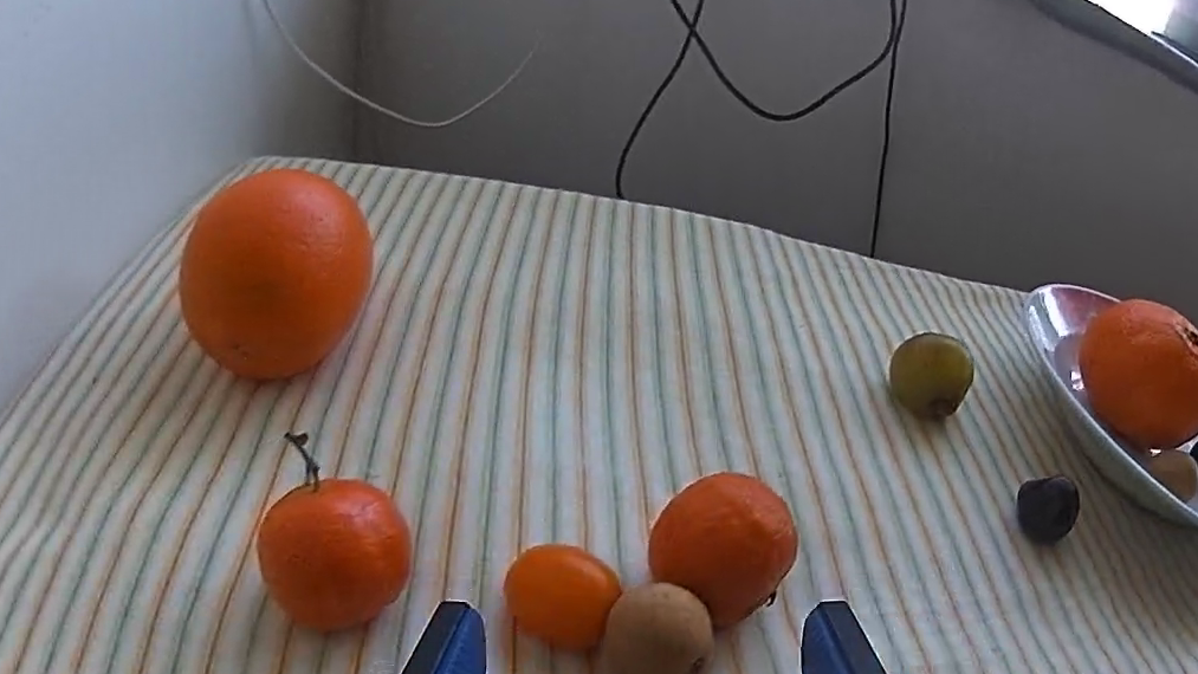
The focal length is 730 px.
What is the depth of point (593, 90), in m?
0.485
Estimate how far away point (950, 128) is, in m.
0.502
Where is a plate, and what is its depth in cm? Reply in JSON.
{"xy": [1056, 308], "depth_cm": 31.9}
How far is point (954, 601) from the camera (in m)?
0.206
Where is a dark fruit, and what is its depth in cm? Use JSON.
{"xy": [1049, 500], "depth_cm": 22.5}
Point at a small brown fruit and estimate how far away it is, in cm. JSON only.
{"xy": [655, 649], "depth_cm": 15.3}
